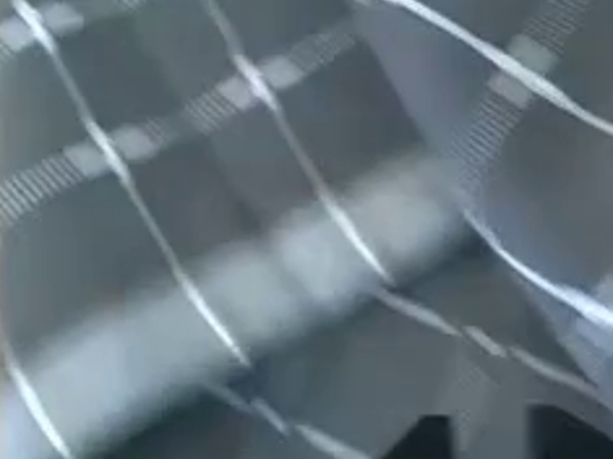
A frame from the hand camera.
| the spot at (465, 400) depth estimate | 6 inches. |
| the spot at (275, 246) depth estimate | 6 inches. |
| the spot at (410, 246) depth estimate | 6 inches. |
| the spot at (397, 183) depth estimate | 6 inches. |
